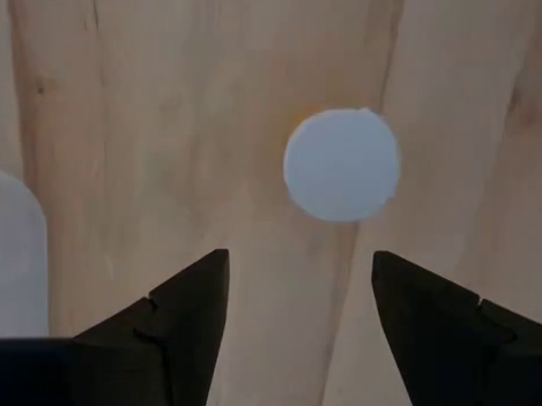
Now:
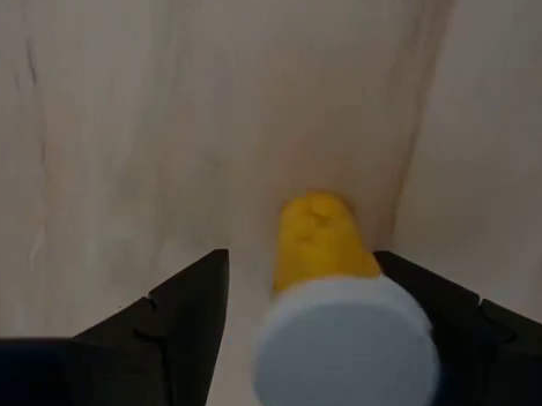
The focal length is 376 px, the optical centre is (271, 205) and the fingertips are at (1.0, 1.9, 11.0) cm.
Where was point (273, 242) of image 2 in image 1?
[281, 173]
